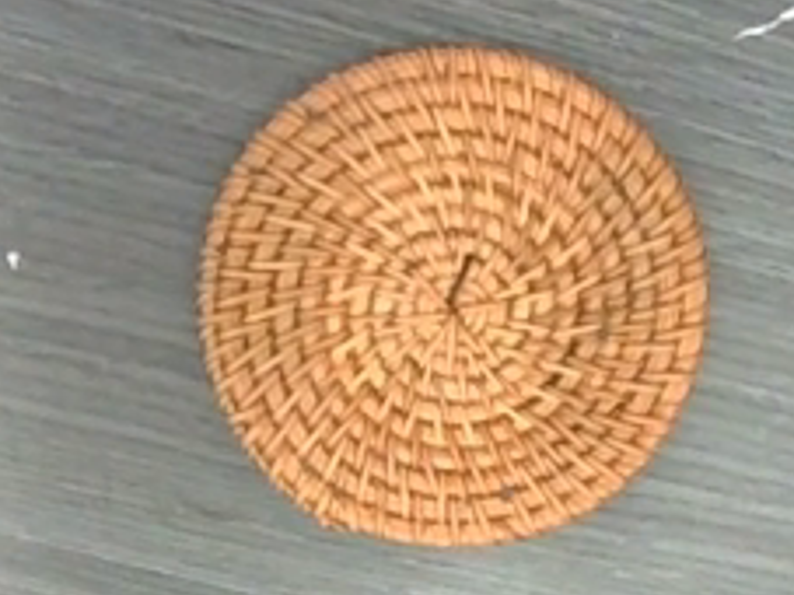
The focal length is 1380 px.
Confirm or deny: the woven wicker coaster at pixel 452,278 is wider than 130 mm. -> no
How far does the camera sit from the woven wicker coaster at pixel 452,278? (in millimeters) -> approximately 266 mm
